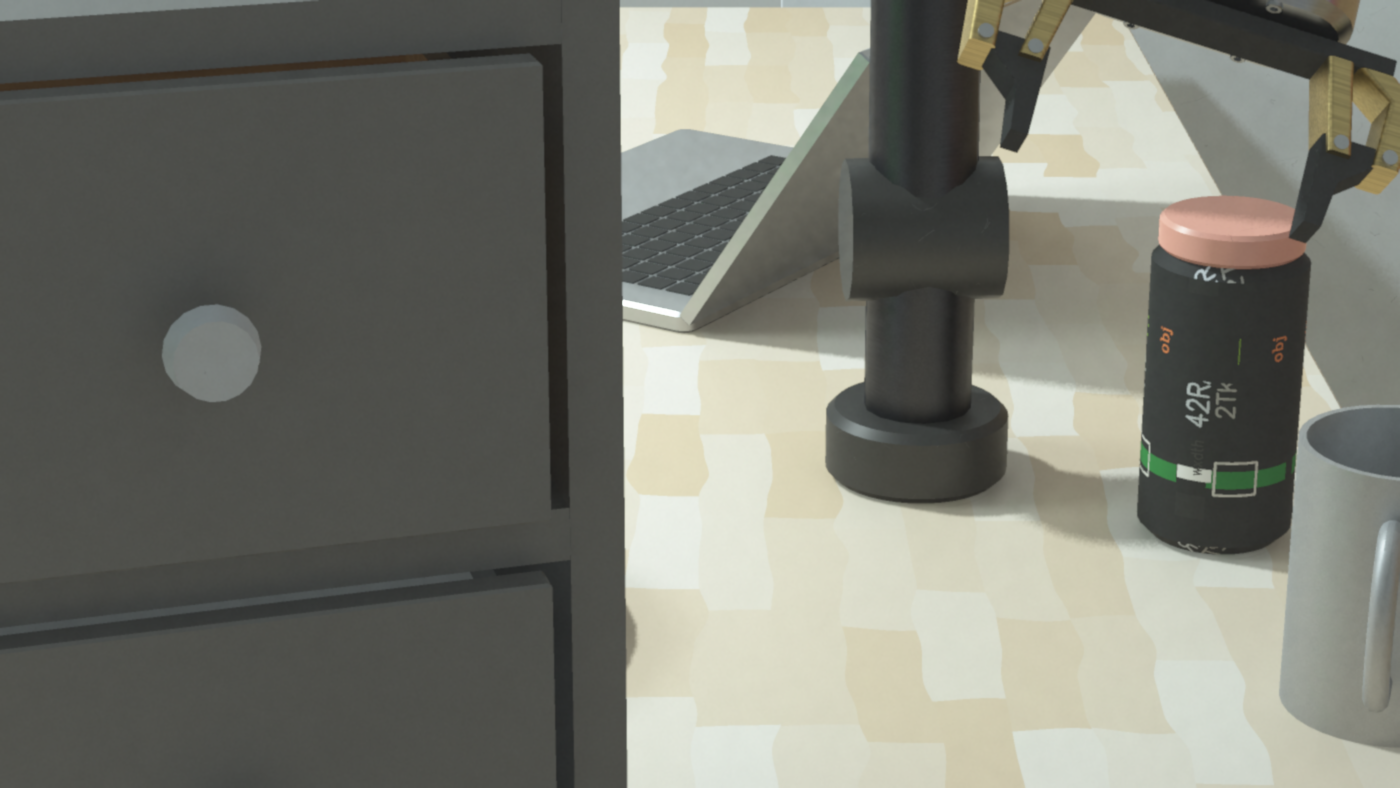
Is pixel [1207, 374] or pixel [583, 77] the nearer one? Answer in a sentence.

Pixel [583, 77] is closest.

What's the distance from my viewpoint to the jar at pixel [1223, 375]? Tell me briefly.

1.3 meters.

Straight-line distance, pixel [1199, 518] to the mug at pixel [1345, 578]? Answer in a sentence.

I'd say 0.2 meters.

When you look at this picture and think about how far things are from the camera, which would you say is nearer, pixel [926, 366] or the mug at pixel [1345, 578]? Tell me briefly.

The mug at pixel [1345, 578].

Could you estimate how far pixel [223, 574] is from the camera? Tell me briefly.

Roughly 0.9 meters.

